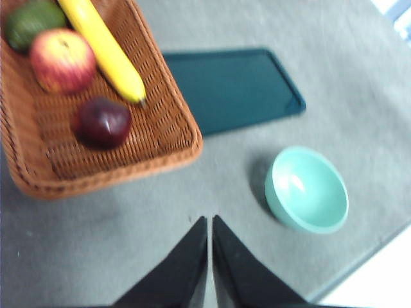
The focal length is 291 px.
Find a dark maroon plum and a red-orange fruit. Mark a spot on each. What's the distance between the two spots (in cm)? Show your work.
Dark maroon plum: pixel (102, 121), depth ≈ 30.7 cm
Red-orange fruit: pixel (62, 59), depth ≈ 31.8 cm
Offset across the image ≈ 8.3 cm
Depth offset = 31.8 - 30.7 = 1.1 cm
Total distance = √(offset across the image² + depth offset²) = √(8.3² + 1.1²) = 8.4 cm
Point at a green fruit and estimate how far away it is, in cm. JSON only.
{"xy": [32, 20], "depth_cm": 34.3}
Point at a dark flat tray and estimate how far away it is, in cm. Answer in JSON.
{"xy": [232, 87], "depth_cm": 50.2}
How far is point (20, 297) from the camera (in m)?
0.268
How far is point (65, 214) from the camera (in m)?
0.315
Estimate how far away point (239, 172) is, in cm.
42.9
